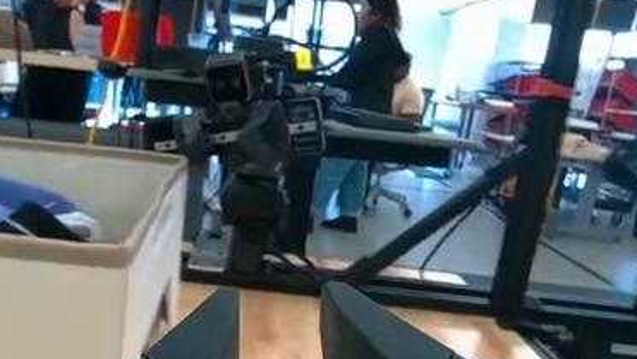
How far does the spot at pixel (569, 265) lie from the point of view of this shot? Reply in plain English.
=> Around 4644 millimeters.
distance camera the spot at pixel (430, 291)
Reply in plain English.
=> Depth: 901 millimeters.
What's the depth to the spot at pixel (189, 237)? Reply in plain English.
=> Approximately 923 millimeters.
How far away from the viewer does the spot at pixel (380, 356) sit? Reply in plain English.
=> 74 millimeters.
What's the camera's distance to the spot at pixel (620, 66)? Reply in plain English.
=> The depth is 6155 millimeters.
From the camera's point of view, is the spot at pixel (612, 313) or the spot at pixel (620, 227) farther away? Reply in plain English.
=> Looks like the spot at pixel (620, 227).
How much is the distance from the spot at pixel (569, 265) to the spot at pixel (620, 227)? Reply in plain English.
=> About 1737 millimeters.
